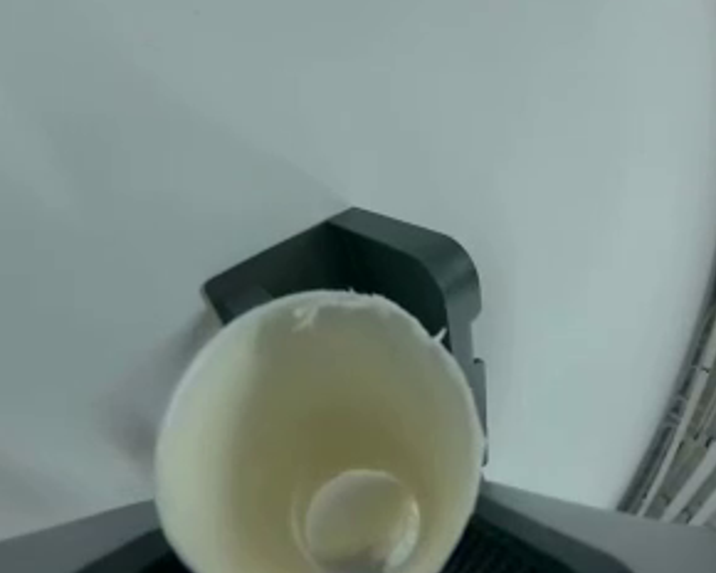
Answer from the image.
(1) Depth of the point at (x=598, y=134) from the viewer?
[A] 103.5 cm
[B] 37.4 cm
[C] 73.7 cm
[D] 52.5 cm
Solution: [B] 37.4 cm
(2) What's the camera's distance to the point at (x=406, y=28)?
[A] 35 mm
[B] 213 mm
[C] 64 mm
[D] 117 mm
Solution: [B] 213 mm
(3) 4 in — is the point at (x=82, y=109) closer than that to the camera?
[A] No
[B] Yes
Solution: [A] No
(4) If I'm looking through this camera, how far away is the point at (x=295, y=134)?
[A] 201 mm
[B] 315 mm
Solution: [A] 201 mm
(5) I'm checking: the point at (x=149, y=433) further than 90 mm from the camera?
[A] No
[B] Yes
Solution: [B] Yes
